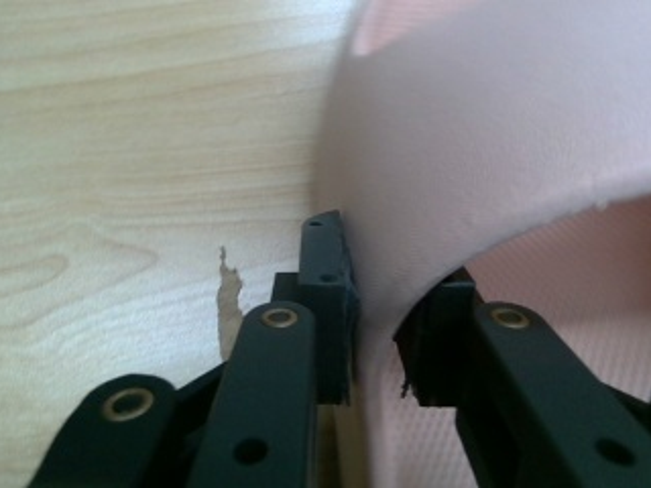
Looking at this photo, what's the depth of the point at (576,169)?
0.067 metres
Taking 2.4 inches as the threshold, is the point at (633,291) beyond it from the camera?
yep
